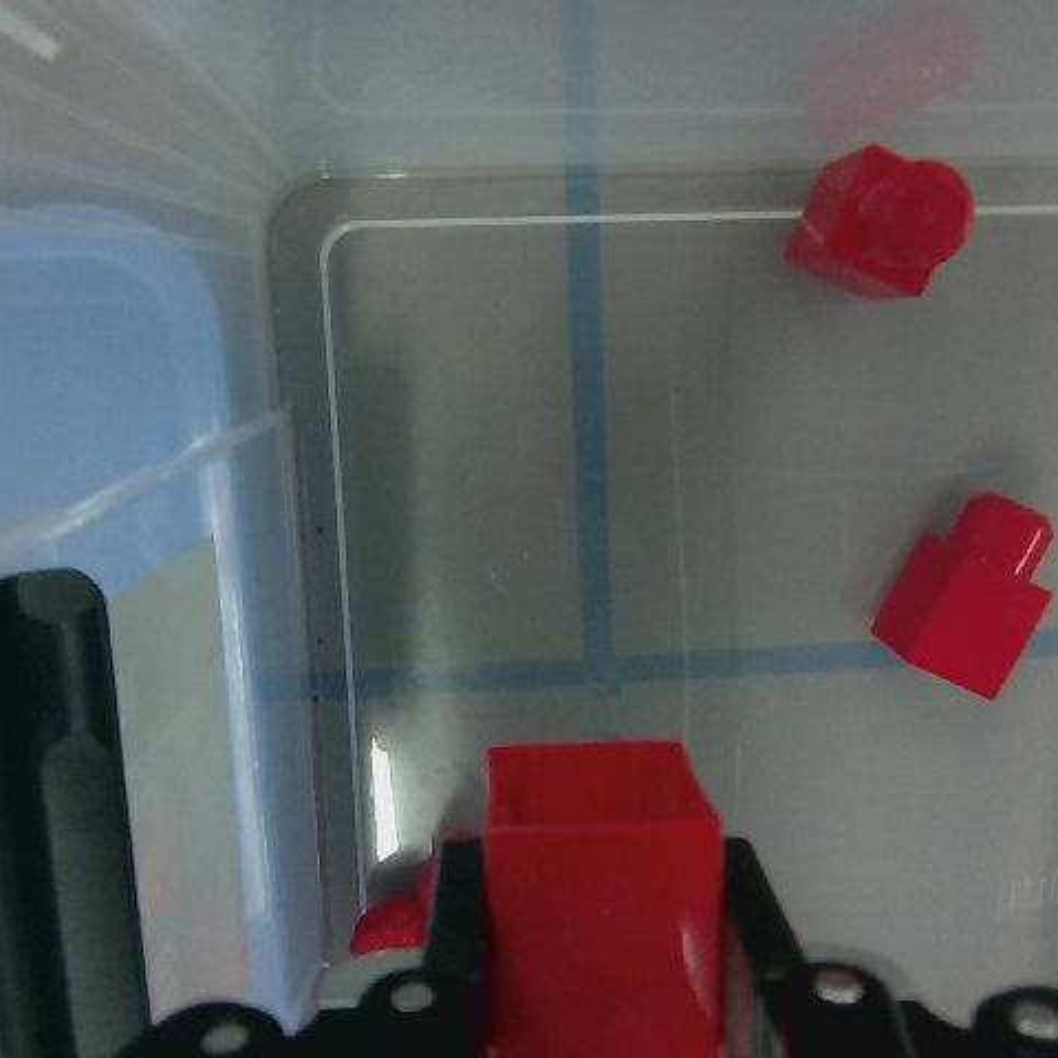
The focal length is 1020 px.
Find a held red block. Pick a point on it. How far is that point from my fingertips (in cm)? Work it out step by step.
Where the fingertips would meet: at (594, 898), depth ≈ 16.0 cm
Held red block: at (605, 893), depth ≈ 12.9 cm
Forward = object depth - fingertip depth = 12.9 - 16.0 = -3.1 cm
Right of the fingertips ≈ -0.1 cm
Down from the fingertips ≈ -1.2 cm
Straight-line distance = sqrt(forward^2 + right^2 + down^2) = sqrt((-3.1)^2 + (-0.1)^2 + (-1.2)^2) = 3.3 cm
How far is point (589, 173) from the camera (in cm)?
29.3
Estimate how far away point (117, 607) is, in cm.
19.8
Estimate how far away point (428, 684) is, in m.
0.325
